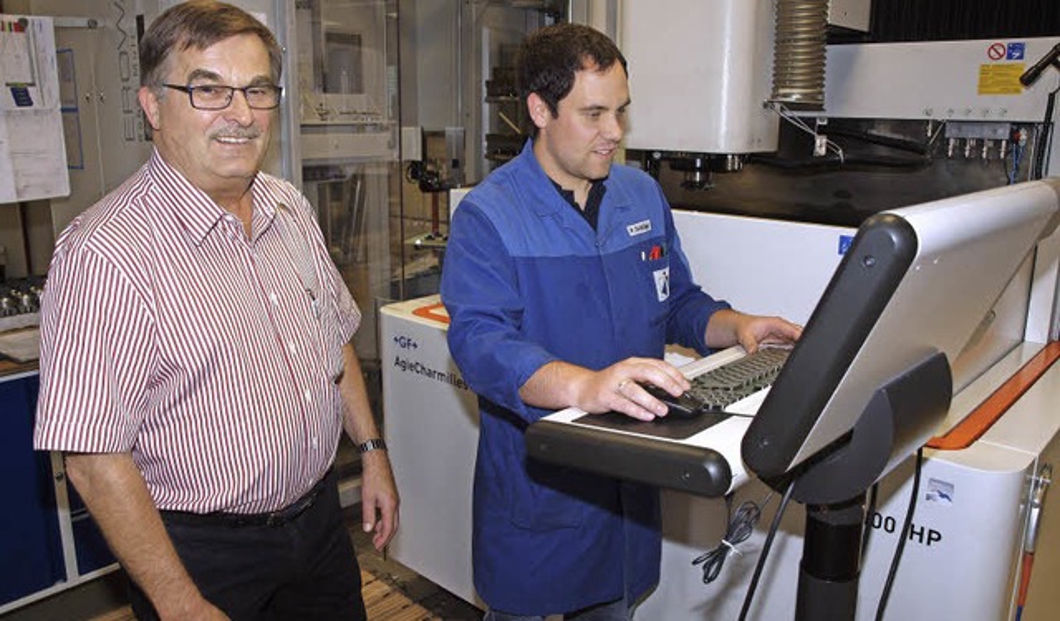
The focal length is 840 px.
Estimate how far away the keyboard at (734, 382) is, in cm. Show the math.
Edges: (688, 394), (791, 349)
Physical size: about 13.8 cm
Size in pixels = sqrt((791 - 688)^2 + (394 - 349)^2) = 112 px
Depth = focal length * physical size / size in pixels = 840 * 13.8 / 112 = 103.5 cm
